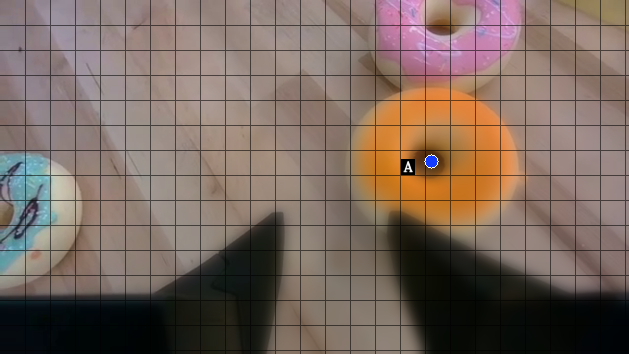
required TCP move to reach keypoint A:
54 millimetres to the right, then 1 millimetre up, then 70 millimetres forward
